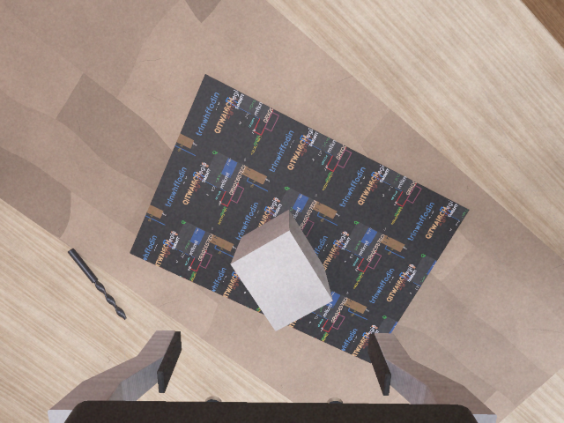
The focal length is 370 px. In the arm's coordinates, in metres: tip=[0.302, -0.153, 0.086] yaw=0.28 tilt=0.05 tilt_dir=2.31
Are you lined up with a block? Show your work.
Block: at (281, 270)
Spot straight below the gripper: (279, 271)
Offset right in the picture ≈ 0.001 m
Offset up in the picture ≈ 0.001 m
Picture right, in the arm's axes = (cos(yaw), sin(yaw)) = (cos(0.28), sin(0.28)) = (0.961, 0.276)
Picture up, in the arm's axes = (-sin(yaw), cos(yaw)) = (-0.276, 0.961)
Move = offset right × picture right + offset up × picture up = 0.001 × (0.961, 0.276) + 0.001 × (-0.276, 0.961) = (0.001, 0.001) m
Goal = tip + move = (0.302, -0.153) + (0.001, 0.001) = (0.303, -0.152) m
Length of the move = √(0.001² + 0.001²) = 0.001 m
Lined up (within 0.02 m)? 0.001 < 0.02, so yes
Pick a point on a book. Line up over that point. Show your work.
Book: at (325, 193)
Spot straight below the gripper: (279, 271)
Offset right in the picture ≈ 0.032 m
Offset up in the picture ≈ 0.040 m
Picture right, in the arm's axes = (cos(yaw), sin(yaw)) = (cos(0.28), sin(0.28)) = (0.961, 0.276)
Picture up, in the arm's axes = (-sin(yaw), cos(yaw)) = (-0.276, 0.961)
Move = offset right × picture right + offset up × picture up = 0.032 × (0.961, 0.276) + 0.040 × (-0.276, 0.961) = (0.020, 0.047) m
Goal = tip + move = (0.302, -0.153) + (0.020, 0.047) = (0.322, -0.106) m
Length of the move = √(0.020² + 0.047²) = 0.051 m
Already lined up (within 0.02 m)? 0.051 ≥ 0.02, so no
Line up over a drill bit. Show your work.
Drill bit: at (95, 280)
Spot straight below the gripper: (279, 271)
Offset right in the picture ≈ -0.150 m
Offset up in the picture ≈ -0.036 m
Picture right, in the arm's axes = (cos(yaw), sin(yaw)) = (cos(0.28), sin(0.28)) = (0.961, 0.276)
Picture up, in the arm's axes = (-sin(yaw), cos(yaw)) = (-0.276, 0.961)
Move = offset right × picture right + offset up × picture up = -0.150 × (0.961, 0.276) + (-0.036) × (-0.276, 0.961) = (-0.134, -0.076) m
Goal = tip + move = (0.302, -0.153) + (-0.134, -0.076) = (0.168, -0.229) m
Length of the move = √((-0.134)² + (-0.076)²) = 0.154 m
Already lined up (within 0.02 m)? 0.154 ≥ 0.02, so no
